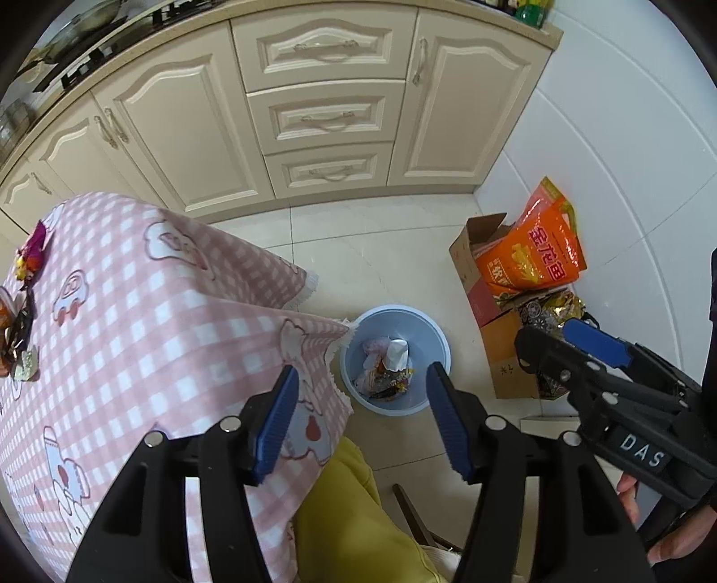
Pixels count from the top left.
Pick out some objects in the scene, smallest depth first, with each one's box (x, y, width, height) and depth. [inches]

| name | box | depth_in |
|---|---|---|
| crumpled plastic wrapper | [518, 289, 74, 111] | 22.7 |
| beige kitchen cabinet | [248, 80, 157, 74] | 24.1 |
| orange food package | [475, 177, 112, 127] | 25.7 |
| light blue trash bin | [339, 305, 112, 111] | 26.5 |
| cardboard box | [450, 213, 96, 186] | 29.2 |
| crumpled plastic wrapper | [354, 337, 59, 63] | 30.9 |
| beige kitchen cabinet | [266, 143, 126, 55] | 32.2 |

